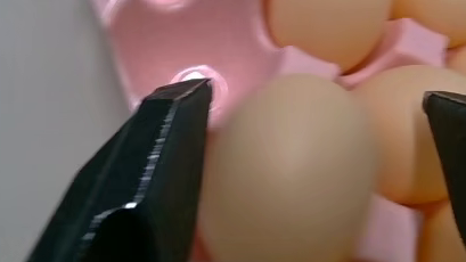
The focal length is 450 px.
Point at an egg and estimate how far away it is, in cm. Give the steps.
Location: (294, 157)
Endpoints: (207, 159), (373, 189)
Apparent size = sqrt((373 - 207)^2 + (189 - 159)^2) = 169 px
Physical size ≈ 3.7 cm
Depth = focal length * physical size / apparent size = 450 * 3.7 / 169 = 9.9 cm
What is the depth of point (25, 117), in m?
0.130
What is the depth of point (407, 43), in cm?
14.4
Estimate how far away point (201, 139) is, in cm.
9.9
